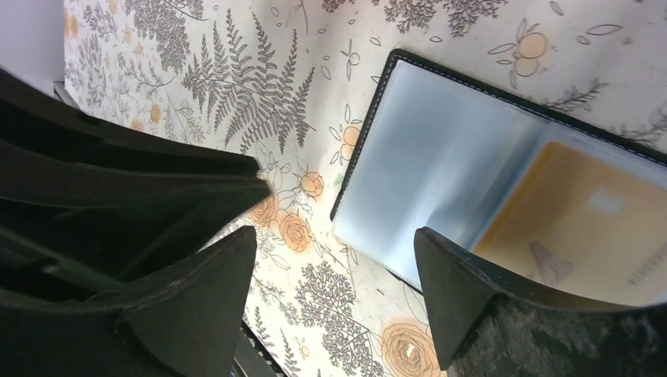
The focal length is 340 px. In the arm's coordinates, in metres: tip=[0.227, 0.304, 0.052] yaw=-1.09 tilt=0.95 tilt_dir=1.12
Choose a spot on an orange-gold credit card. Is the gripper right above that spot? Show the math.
Orange-gold credit card: at (575, 233)
Going straight down, the gripper lands at: (387, 216)
Gap right in the picture: about 0.084 m
Gap up in the picture: about 0.007 m (measured parallel to the ground, though from here the point appears below the landing spot)
Picture right, in the arm's axes = (cos(yaw), sin(yaw)) = (cos(-1.09), sin(-1.09)) = (0.462, -0.887)
Picture up, in the arm's axes = (-sin(yaw), cos(yaw)) = (0.887, 0.462)
Move = gap right * picture right + gap up * picture up = 0.084 * (0.462, -0.887) + 0.007 * (0.887, 0.462) = (0.045, -0.071) m
Goal = tip + move = (0.227, 0.304) + (0.045, -0.071) = (0.272, 0.233) m
Length of the move = sqrt(0.045^2 + (-0.071)^2) = 0.084 m
Lined up (within 0.02 m)? 0.084 >= 0.02, so no
